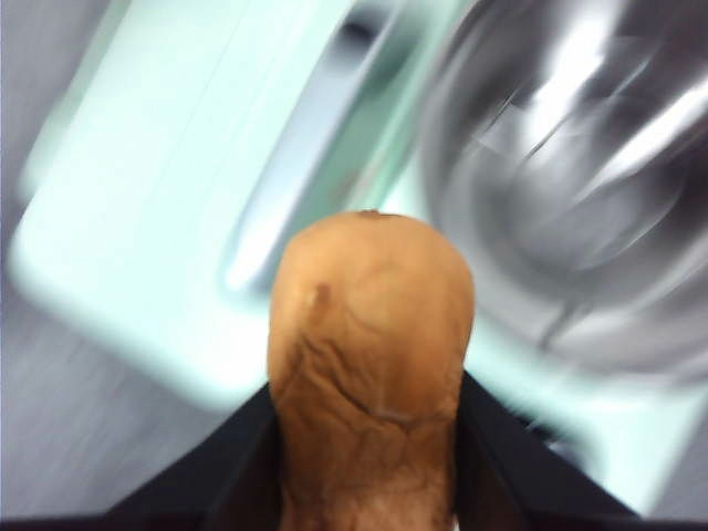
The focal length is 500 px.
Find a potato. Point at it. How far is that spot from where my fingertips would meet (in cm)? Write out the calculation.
Where the fingertips would meet: pixel (366, 383), depth ≈ 12.3 cm
Potato: pixel (370, 354), depth ≈ 7.9 cm
Forward = object depth - fingertip depth = 7.9 - 12.3 = -4.4 cm
Right of the fingertips ≈ 0.0 cm
Down from the fingertips ≈ -1.5 cm
Distance = sqrt(forward^2 + right^2 + down^2) = sqrt((-4.4)^2 + 0.0^2 + (-1.5)^2) = 4.6 cm
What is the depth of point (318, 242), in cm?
8.7
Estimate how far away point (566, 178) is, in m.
0.237
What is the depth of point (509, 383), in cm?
25.2
